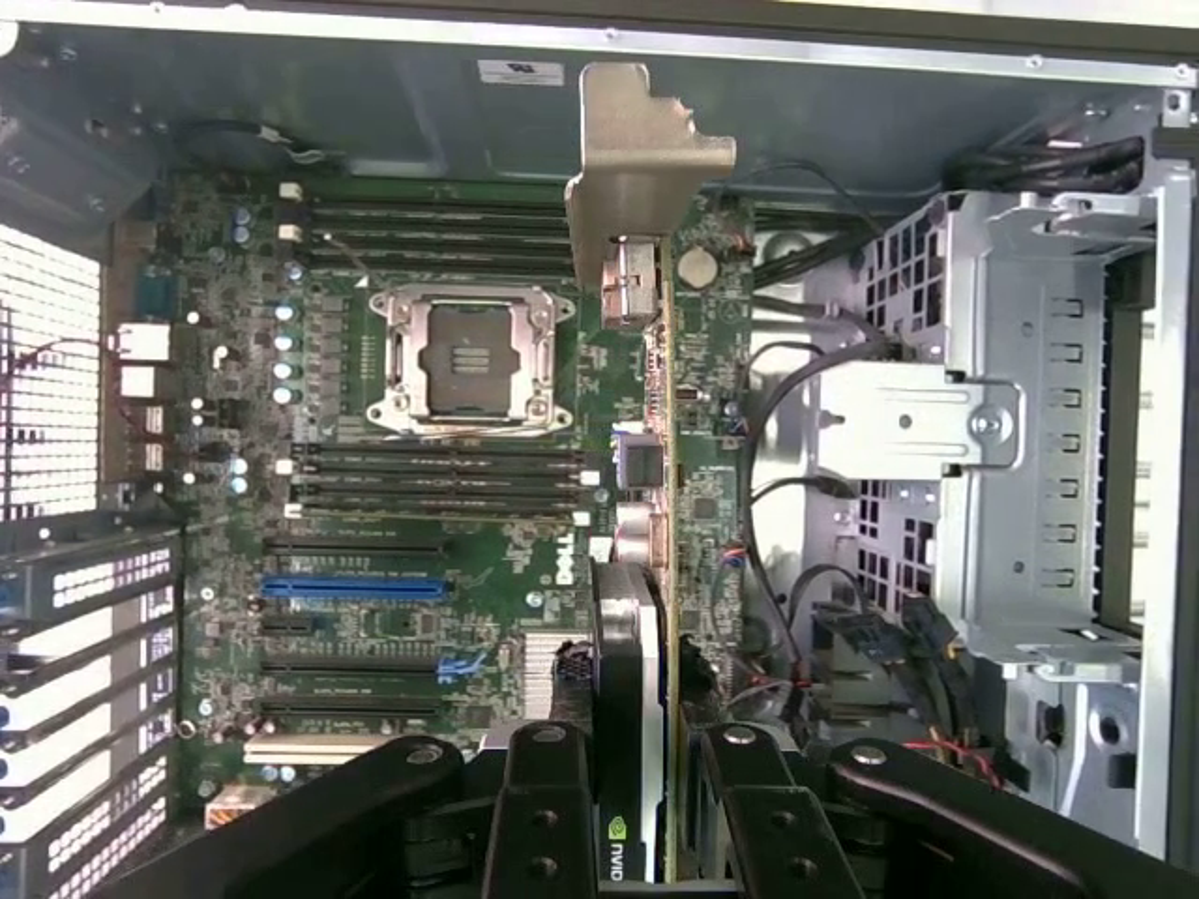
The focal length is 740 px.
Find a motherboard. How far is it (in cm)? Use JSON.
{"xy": [418, 429], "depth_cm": 37.2}
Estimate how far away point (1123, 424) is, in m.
0.303
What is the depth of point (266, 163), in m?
0.355
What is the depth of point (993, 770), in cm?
29.7
